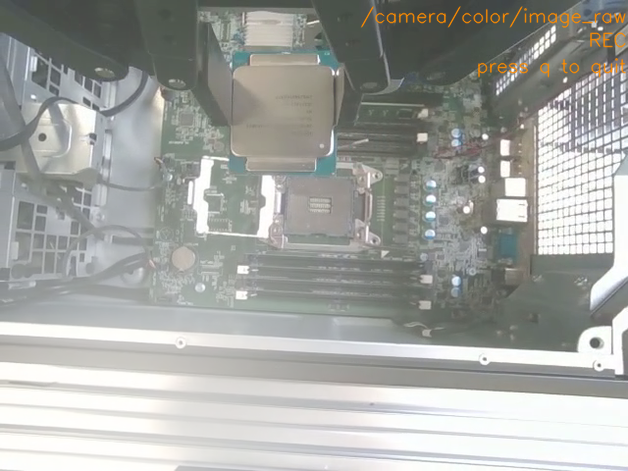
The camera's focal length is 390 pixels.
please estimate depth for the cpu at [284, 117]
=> 16.1 centimetres
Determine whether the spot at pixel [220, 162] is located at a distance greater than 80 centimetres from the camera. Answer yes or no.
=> No
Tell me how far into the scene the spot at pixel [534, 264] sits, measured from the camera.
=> 28.8 centimetres
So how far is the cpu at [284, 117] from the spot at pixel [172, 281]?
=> 22.3 centimetres
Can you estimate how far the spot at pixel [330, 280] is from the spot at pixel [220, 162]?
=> 13.9 centimetres
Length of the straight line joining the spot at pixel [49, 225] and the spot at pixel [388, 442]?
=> 33.3 centimetres
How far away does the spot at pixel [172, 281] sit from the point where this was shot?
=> 33.2 centimetres
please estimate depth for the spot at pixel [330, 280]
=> 32.5 centimetres
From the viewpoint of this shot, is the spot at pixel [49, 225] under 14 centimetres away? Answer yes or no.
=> No
